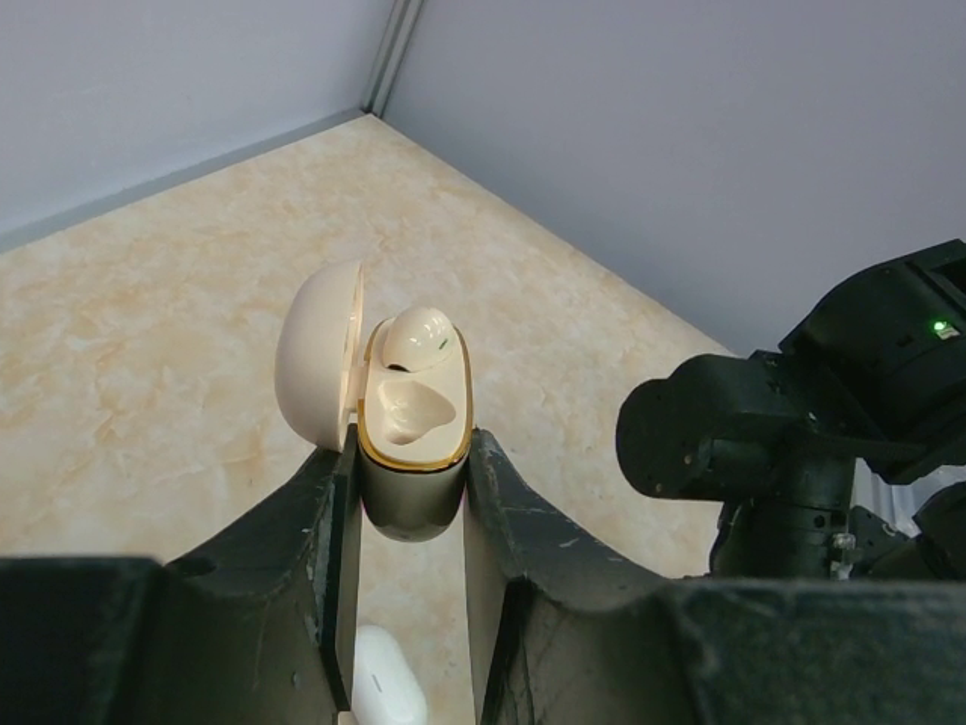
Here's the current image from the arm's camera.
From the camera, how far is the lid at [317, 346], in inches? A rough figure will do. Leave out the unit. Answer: 5
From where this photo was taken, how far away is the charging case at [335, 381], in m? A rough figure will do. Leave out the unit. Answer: 0.12
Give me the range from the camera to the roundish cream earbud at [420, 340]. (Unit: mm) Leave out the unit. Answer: 140
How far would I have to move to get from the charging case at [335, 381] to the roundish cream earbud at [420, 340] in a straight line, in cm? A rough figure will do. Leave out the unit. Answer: 3
